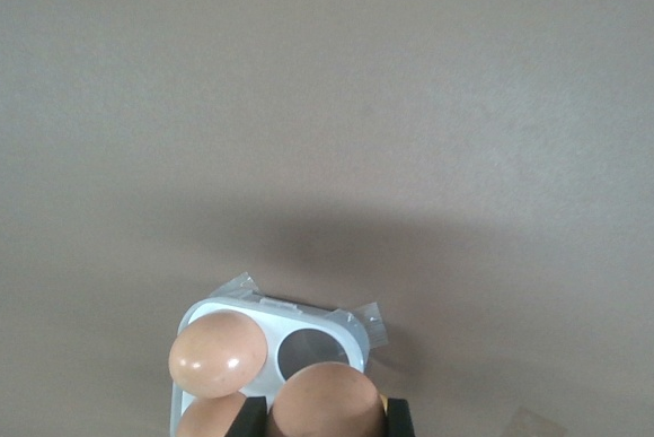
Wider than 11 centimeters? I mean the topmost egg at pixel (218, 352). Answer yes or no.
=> no
